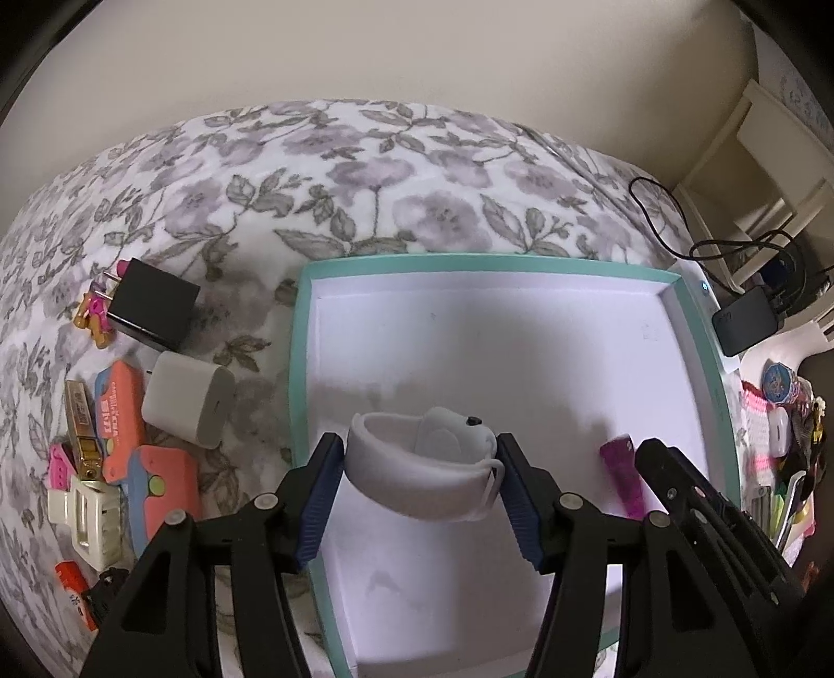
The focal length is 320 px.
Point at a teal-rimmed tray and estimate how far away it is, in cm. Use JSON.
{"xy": [300, 365], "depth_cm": 13.6}
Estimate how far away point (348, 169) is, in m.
0.222
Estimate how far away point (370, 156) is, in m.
0.231
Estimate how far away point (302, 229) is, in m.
0.194
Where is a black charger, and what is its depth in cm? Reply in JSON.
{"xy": [151, 307], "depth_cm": 12.7}
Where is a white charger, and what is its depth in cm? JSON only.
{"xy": [188, 407], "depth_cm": 12.2}
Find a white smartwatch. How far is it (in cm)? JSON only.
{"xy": [417, 470], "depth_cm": 9.3}
